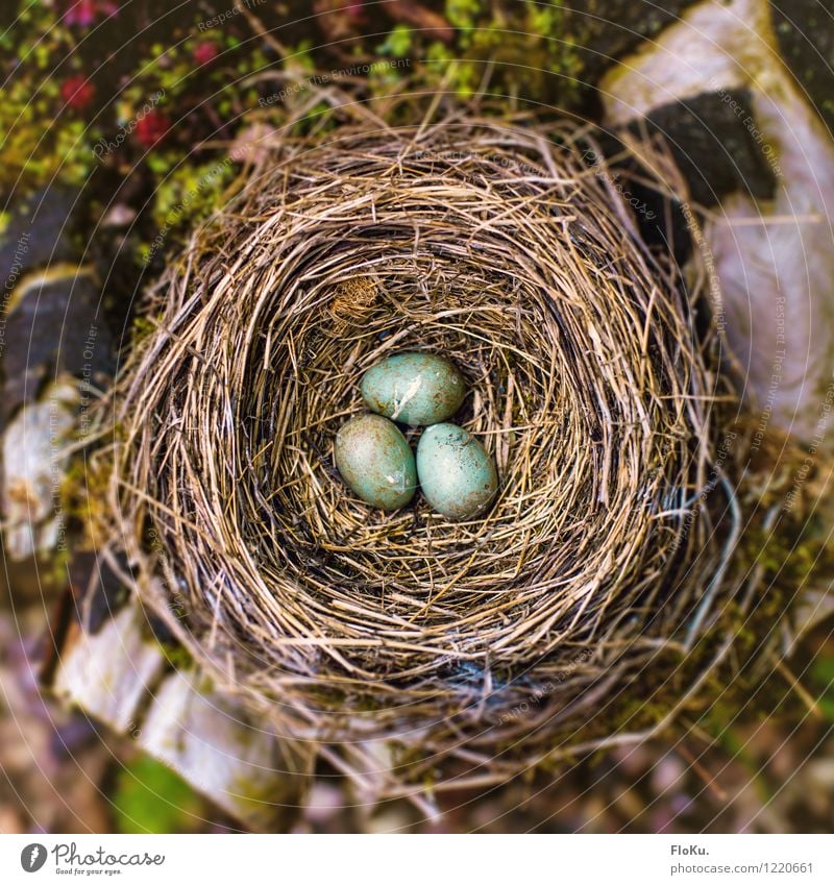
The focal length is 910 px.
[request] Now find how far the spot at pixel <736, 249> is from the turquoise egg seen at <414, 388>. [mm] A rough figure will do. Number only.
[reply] 90
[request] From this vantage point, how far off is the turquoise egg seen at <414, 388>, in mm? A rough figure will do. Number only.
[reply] 251
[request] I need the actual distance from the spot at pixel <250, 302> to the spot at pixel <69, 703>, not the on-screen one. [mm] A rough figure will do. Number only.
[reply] 108
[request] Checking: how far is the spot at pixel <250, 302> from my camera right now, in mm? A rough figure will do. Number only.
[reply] 232
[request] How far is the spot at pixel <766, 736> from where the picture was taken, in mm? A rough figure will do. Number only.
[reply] 227
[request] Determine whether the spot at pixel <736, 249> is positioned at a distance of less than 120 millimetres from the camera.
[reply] No.
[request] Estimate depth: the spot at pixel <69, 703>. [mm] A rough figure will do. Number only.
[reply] 219
